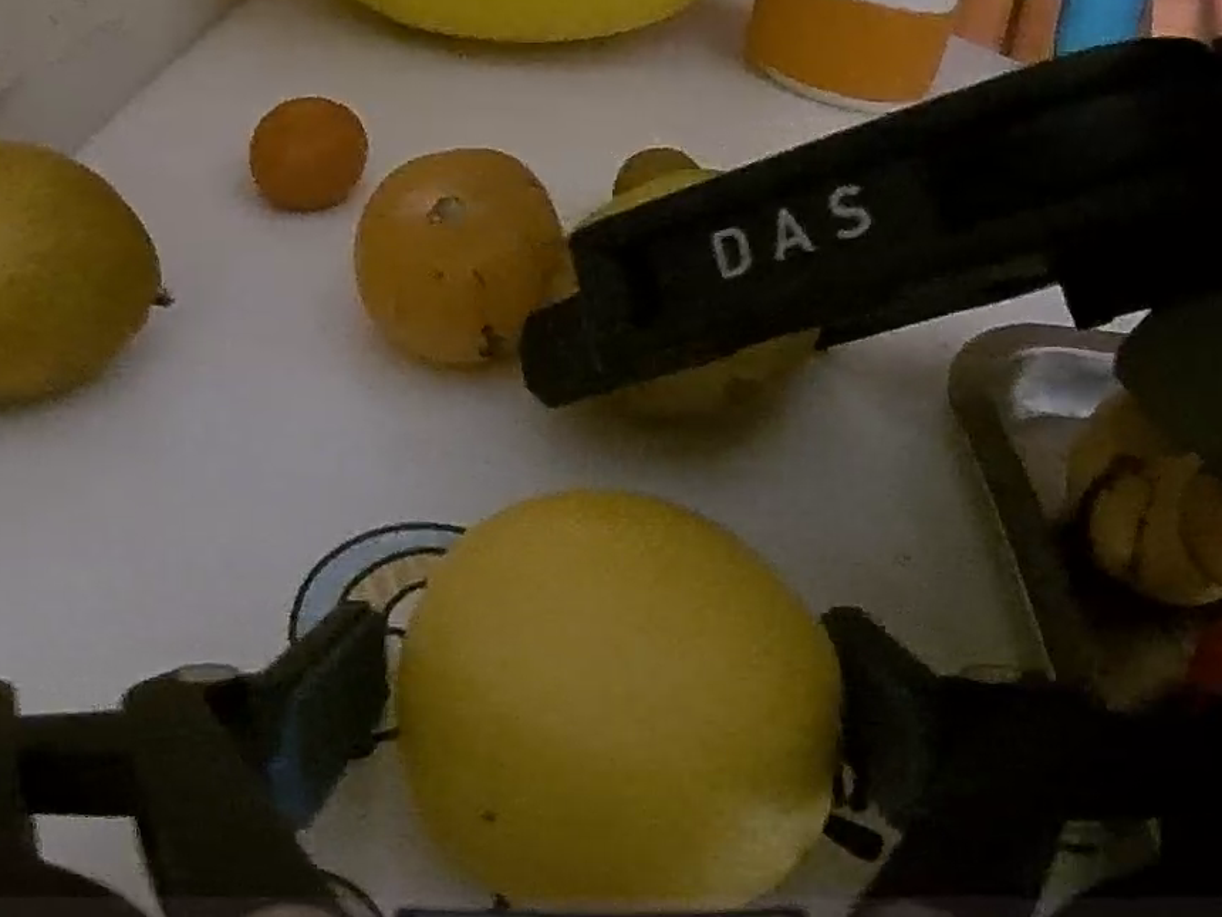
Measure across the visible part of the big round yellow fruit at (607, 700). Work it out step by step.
True span ≈ 5.3 cm
Edge pixels: (397, 700), (840, 700)
Span in the image = 840 - 397 = 443 px
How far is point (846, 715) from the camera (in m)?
0.12
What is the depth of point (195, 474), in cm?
18.9
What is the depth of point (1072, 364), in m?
0.25
